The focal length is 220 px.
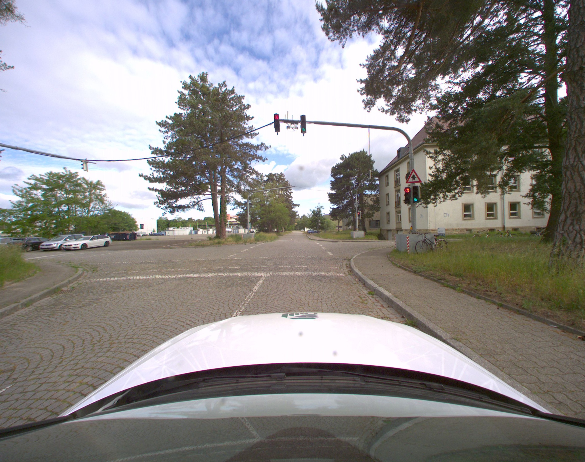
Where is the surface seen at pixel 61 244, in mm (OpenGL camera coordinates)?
(-24920, -1596, -23244)

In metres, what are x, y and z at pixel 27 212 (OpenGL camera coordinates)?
(-32.19, 1.99, -26.17)

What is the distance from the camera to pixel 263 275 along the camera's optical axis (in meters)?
7.56

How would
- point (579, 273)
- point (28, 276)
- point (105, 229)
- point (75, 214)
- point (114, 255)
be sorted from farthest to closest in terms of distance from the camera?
point (105, 229), point (75, 214), point (114, 255), point (28, 276), point (579, 273)

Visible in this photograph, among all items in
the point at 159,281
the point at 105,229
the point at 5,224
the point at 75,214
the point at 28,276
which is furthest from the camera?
the point at 105,229

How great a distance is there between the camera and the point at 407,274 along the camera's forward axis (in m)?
6.57

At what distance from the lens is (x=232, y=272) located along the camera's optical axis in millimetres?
7980

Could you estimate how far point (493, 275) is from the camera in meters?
4.74

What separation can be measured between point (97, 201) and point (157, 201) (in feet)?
48.9

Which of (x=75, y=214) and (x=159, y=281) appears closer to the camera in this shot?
(x=159, y=281)

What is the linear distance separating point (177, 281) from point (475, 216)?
113 ft

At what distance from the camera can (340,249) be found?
52.4 feet

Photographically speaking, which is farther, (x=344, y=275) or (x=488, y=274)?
(x=344, y=275)

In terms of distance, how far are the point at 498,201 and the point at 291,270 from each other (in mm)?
33255

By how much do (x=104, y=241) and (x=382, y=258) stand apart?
3045 centimetres

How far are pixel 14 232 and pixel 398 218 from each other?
2080 inches

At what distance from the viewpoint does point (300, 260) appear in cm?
1080

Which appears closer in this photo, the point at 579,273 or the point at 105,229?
the point at 579,273

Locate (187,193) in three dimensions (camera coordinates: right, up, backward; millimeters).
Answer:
(-13042, 4240, -26207)

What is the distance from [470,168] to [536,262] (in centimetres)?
450

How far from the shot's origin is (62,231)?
30138 mm

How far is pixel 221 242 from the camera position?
2338 centimetres

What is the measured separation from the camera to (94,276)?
8.67 meters
